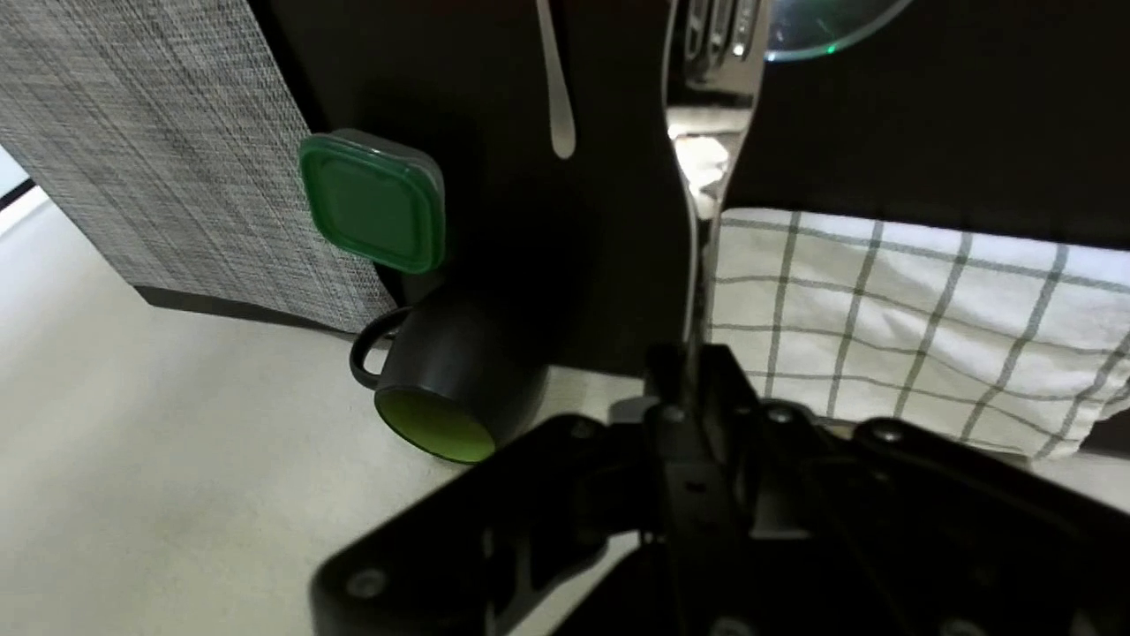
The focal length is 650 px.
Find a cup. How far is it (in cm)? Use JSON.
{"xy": [456, 385], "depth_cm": 38.8}
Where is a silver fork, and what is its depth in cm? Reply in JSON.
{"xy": [716, 27], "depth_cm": 14.3}
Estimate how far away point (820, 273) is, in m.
0.347
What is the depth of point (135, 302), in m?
0.684
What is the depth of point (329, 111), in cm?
39.3
